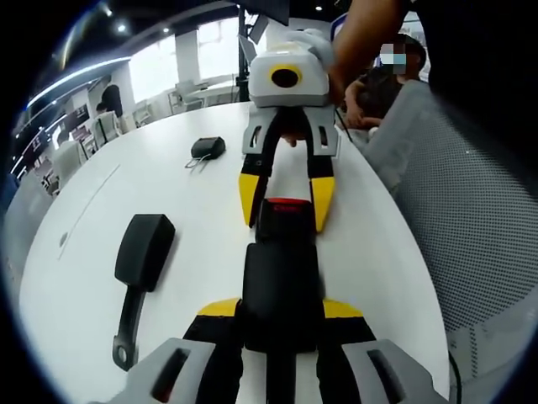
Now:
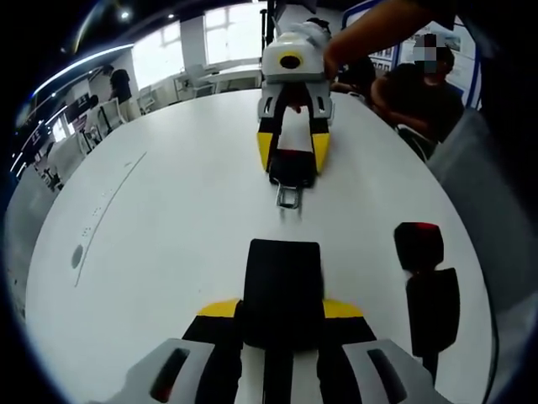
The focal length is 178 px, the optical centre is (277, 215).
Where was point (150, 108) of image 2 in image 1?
[145, 122]
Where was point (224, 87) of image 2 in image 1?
[213, 101]
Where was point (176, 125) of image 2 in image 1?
[147, 140]
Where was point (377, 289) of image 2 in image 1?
[224, 256]
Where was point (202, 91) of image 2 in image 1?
[192, 106]
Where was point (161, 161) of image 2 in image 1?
[128, 168]
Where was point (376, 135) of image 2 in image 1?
hidden
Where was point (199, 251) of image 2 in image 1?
[126, 223]
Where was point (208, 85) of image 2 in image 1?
[197, 100]
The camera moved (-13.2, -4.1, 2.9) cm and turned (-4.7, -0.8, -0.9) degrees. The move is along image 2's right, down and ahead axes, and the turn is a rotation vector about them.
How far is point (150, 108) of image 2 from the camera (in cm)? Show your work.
Same point in image 1: (145, 122)
Lens distortion: too large to triangulate
Depth: about 289.0 cm
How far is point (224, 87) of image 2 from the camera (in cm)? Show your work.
Same point in image 1: (213, 101)
Lens distortion: too large to triangulate
Depth: about 186.7 cm
